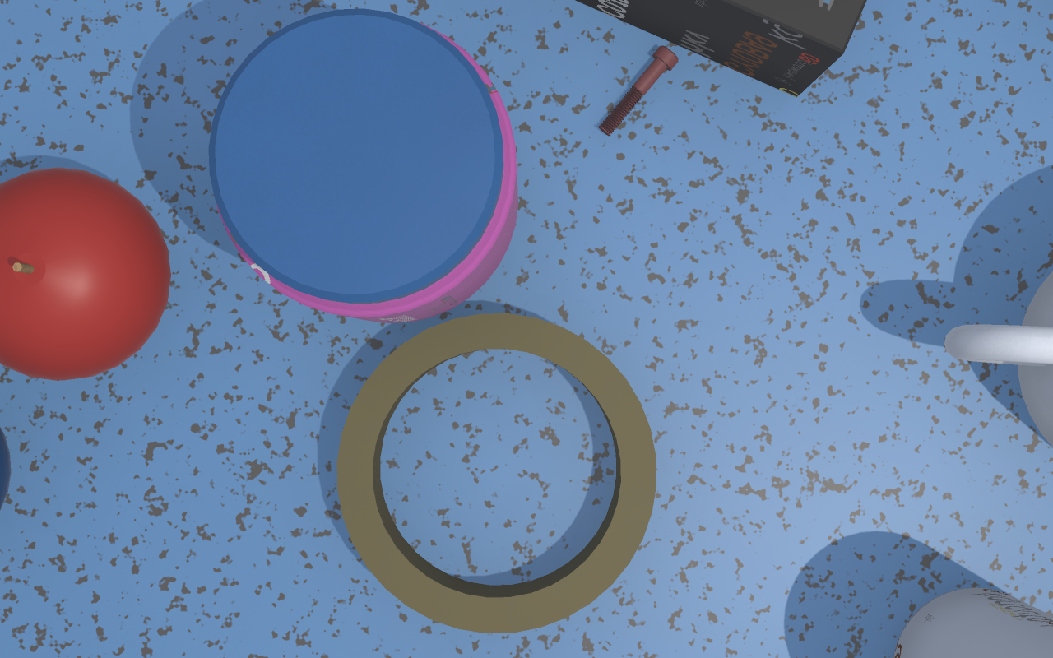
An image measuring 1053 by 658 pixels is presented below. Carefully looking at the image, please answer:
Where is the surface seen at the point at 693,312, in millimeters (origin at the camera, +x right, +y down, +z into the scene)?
(54, -5, 479)

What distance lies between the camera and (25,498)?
0.478 metres

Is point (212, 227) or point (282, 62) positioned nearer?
point (282, 62)

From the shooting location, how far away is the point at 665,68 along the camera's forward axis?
476 mm

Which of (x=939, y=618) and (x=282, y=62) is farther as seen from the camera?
(x=939, y=618)

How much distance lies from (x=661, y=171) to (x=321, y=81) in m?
0.147

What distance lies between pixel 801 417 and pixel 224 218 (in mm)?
205

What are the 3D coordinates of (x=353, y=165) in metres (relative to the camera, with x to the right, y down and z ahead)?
(-0.043, -0.040, 0.367)

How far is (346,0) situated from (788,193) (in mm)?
156

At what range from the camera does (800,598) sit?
18.82 inches

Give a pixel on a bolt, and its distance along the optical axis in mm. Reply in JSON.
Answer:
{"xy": [640, 88], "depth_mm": 474}

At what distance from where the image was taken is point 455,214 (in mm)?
367

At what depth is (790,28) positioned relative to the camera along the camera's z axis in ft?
1.340

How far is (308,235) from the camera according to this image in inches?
14.44

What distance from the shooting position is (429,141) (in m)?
0.367

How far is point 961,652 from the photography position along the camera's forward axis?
419mm

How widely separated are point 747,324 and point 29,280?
22.0cm

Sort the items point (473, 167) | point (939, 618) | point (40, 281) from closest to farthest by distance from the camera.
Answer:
point (473, 167), point (40, 281), point (939, 618)
